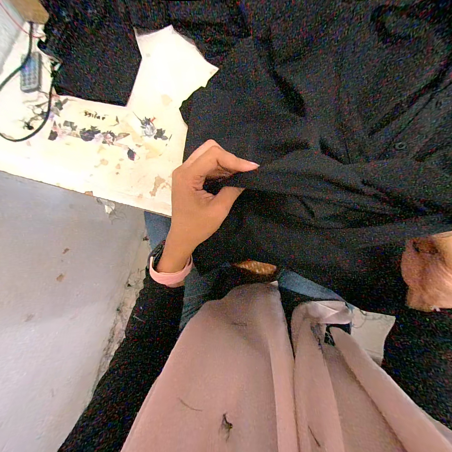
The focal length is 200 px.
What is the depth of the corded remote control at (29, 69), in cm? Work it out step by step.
Opposite edges: (32, 52), (31, 92)
True size across the view ≈ 7.7 cm
Size in pixels = √((32 − 31)² + (92 − 52)²) = 40 px
Depth = focal length × true size ÷ size in pixels = 200 × 7.7 ÷ 40 = 38.5 cm
